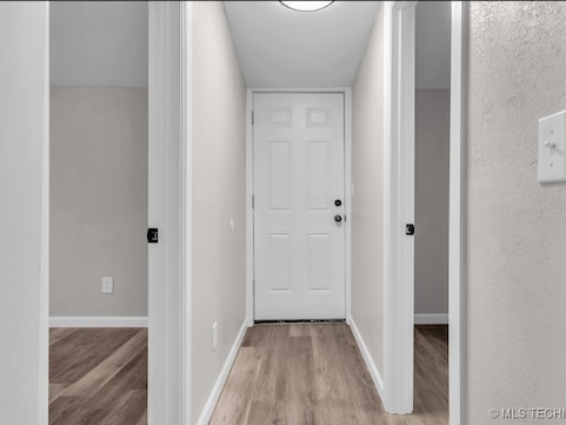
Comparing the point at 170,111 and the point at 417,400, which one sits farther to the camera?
the point at 417,400

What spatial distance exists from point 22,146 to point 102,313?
3439 mm

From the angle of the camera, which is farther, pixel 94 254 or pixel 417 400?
pixel 94 254

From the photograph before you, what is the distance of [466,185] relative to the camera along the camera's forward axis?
1.10 m

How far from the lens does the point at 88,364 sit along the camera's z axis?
116 inches

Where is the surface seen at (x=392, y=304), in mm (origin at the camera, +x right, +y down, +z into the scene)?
(544, 456, 2219)

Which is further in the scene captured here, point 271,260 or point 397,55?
point 271,260

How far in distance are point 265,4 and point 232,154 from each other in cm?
100

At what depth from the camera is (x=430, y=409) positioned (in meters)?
2.24

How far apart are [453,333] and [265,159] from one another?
300 cm

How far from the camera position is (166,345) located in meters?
1.66

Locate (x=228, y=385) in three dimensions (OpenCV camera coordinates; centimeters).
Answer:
(-31, 99, 257)

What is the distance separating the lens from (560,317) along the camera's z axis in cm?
75

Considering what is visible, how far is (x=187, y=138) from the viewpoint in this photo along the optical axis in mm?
1732

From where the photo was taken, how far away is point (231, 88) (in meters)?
3.06

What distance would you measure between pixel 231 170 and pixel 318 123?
4.05 feet

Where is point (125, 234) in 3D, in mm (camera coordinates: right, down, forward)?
(-1326, 188, 3818)

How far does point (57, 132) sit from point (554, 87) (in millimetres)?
3888

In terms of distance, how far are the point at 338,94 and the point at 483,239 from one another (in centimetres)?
318

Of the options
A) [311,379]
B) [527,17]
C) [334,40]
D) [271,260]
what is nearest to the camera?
[527,17]

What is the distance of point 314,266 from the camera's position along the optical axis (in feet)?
13.1

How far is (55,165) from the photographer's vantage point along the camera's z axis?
151 inches

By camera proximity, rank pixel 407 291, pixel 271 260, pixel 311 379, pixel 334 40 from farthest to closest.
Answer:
pixel 271 260
pixel 334 40
pixel 311 379
pixel 407 291
